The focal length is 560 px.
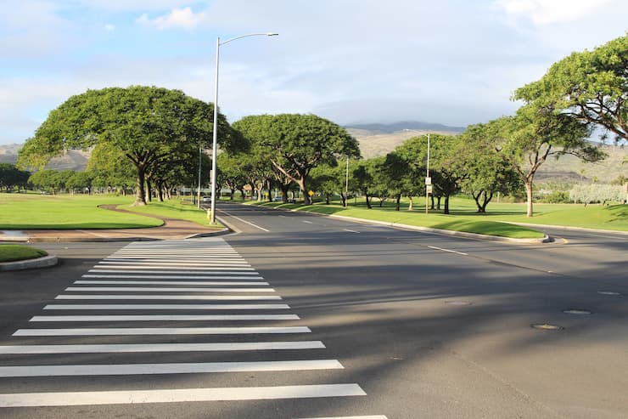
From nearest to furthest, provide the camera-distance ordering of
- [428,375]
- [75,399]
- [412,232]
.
1. [75,399]
2. [428,375]
3. [412,232]

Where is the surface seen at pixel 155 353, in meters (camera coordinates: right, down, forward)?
(-1.77, 1.61, 6.33)

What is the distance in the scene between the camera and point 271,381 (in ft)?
17.9

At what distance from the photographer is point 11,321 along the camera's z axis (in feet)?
25.5

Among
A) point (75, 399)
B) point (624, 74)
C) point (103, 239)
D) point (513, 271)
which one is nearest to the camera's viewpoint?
point (75, 399)

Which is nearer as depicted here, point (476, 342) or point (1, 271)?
point (476, 342)

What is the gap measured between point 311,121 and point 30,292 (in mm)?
63778

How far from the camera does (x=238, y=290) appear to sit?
35.9 feet

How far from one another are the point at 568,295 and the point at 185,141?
4343cm

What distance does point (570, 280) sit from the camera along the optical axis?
13.6m

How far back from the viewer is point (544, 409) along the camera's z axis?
4941 millimetres

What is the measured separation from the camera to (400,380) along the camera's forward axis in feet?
18.5

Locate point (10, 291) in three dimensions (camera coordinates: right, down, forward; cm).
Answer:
(-549, 147, 1020)

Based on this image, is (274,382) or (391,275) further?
(391,275)

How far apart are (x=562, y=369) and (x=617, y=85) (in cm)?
3710

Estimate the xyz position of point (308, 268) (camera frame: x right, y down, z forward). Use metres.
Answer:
(-0.14, 1.53, 14.72)

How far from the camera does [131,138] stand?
1853 inches

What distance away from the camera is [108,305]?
8.96 metres

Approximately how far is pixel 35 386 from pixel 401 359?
376cm

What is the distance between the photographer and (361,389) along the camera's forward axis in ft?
17.4

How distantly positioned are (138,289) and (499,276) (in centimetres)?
860

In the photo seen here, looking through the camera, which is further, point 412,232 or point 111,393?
point 412,232

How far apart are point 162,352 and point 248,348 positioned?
0.98m
